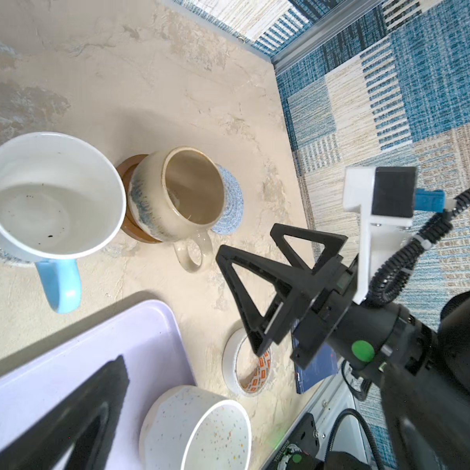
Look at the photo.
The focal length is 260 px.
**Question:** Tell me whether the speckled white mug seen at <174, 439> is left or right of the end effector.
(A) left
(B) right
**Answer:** (A)

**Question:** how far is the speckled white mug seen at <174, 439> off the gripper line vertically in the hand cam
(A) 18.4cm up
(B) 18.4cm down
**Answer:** (B)

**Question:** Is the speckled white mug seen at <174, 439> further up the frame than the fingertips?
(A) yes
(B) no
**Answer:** (B)

